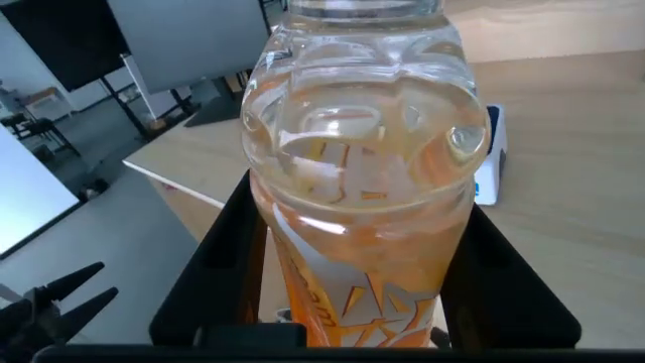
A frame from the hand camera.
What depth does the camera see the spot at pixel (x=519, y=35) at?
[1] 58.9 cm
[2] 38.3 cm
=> 1
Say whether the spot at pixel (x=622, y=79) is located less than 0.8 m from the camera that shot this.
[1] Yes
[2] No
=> 1
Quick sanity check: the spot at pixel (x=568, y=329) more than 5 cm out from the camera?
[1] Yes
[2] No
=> 1
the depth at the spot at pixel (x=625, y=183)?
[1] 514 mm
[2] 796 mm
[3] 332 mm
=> 3
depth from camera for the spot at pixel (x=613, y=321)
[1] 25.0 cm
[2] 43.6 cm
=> 1
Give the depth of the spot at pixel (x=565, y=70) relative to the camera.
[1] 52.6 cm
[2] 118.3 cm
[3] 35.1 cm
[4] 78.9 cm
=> 1
